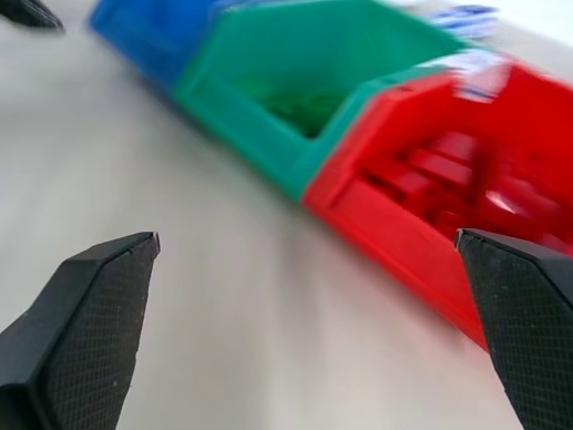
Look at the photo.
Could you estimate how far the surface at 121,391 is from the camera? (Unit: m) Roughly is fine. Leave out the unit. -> 0.08
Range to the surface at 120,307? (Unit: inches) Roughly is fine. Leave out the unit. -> 3
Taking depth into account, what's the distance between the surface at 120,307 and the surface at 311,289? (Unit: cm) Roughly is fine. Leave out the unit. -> 14
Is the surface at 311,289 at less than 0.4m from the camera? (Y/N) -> Y.
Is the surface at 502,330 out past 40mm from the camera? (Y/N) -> Y.
